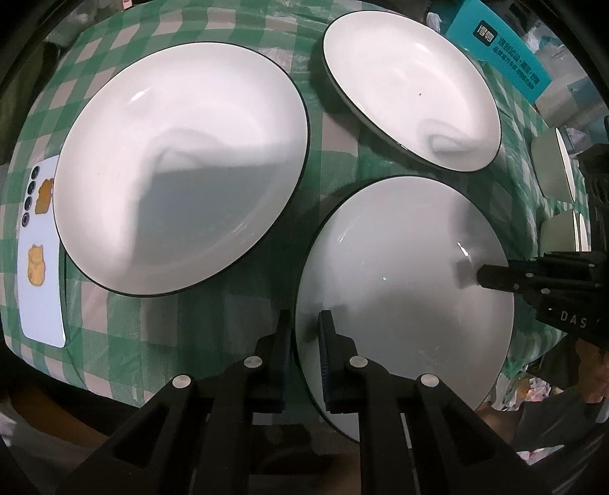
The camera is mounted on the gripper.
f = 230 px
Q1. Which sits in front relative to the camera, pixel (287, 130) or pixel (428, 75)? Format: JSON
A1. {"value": "pixel (287, 130)"}

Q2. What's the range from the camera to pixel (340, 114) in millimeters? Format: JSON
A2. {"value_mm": 143}

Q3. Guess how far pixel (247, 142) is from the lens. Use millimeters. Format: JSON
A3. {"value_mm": 135}

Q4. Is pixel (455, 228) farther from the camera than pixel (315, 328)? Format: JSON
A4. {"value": true}

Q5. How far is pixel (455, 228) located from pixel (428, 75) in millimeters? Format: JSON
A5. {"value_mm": 152}

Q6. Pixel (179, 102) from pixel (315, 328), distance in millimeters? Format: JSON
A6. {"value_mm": 179}

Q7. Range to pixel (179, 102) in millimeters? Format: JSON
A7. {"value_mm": 125}

